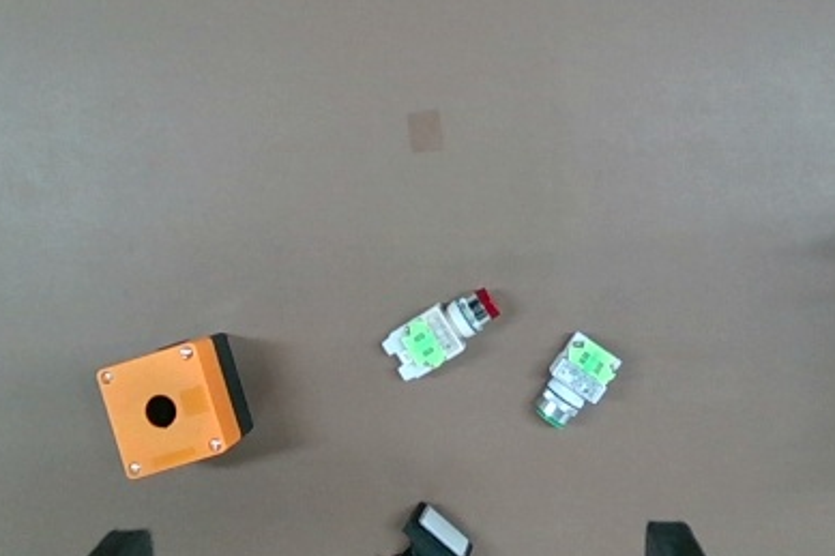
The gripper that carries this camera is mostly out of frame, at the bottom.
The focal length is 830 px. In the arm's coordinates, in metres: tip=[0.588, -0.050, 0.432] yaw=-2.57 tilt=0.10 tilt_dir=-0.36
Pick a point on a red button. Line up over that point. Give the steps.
Red button: pixel (441, 333)
Spot straight below the gripper: (480, 314)
Gap right in the image ≈ -0.028 m
Gap up in the image ≈ -0.013 m
Image right, in the arm's axes = (cos(yaw), sin(yaw)) = (cos(-2.57), sin(-2.57)) = (-0.841, -0.541)
Image up, in the arm's axes = (-sin(yaw), cos(yaw)) = (0.541, -0.841)
Move = gap right × image right + gap up × image up = -0.028 × (-0.841, -0.541) + (-0.013) × (0.541, -0.841) = (0.017, 0.026) m
Target = tip + move = (0.588, -0.050) + (0.017, 0.026) = (0.605, -0.024) m
Distance to move = √(0.017² + 0.026²) = 0.031 m
Lined up before the move (within 0.02 m)? 0.031 ≥ 0.02, so no
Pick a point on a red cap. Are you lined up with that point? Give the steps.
Red cap: pixel (488, 305)
Spot straight below the gripper: (480, 314)
Gap right in the image ≈ 0.005 m
Gap up in the image ≈ 0.005 m
Image right, in the arm's axes = (cos(yaw), sin(yaw)) = (cos(-2.57), sin(-2.57)) = (-0.841, -0.541)
Image up, in the arm's axes = (-sin(yaw), cos(yaw)) = (0.541, -0.841)
Move = gap right × image right + gap up × image up = 0.005 × (-0.841, -0.541) + 0.005 × (0.541, -0.841) = (-0.001, -0.007) m
Target = tip + move = (0.588, -0.050) + (-0.001, -0.007) = (0.587, -0.057) m
Distance to move = √((-0.001)² + (-0.007)²) = 0.007 m
Lined up (within 0.02 m)? 0.007 < 0.02, so yes
